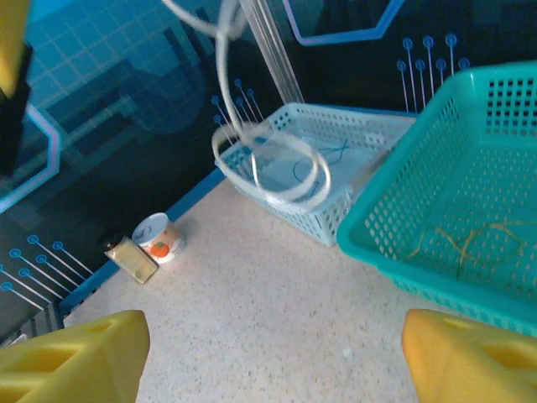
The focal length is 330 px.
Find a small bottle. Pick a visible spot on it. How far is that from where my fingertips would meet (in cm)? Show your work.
Where the fingertips would meet: at (274, 327), depth ≈ 9.3 cm
Small bottle: at (122, 251), depth ≈ 54.0 cm
Ahead = object depth - fingertip depth = 54.0 - 9.3 = 44.7 cm
Right of the fingertips ≈ -24.5 cm
Down from the fingertips ≈ 4.2 cm
Total distance = √(ahead² + right² + down²) = √(44.7² + (-24.5)² + 4.2²) = 51.1 cm
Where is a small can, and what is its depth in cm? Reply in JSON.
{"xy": [155, 235], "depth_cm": 56.7}
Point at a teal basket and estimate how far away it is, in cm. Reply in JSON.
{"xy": [445, 218], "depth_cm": 41.8}
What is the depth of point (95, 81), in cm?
59.9
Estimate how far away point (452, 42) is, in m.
0.504
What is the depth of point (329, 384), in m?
0.339
